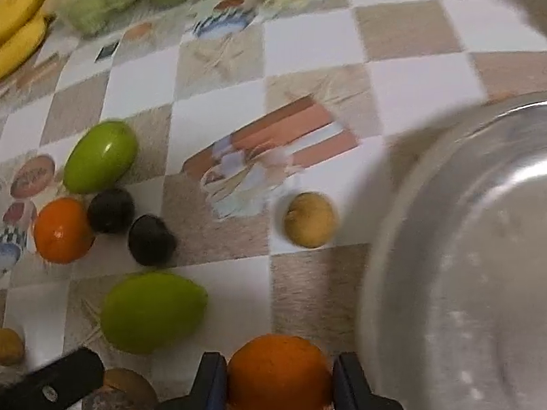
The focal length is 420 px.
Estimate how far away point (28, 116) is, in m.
0.323
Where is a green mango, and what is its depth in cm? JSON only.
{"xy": [150, 311], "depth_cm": 18.4}
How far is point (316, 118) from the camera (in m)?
0.231
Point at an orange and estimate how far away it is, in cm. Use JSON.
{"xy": [278, 378], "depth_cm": 11.8}
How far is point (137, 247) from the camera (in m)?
0.214
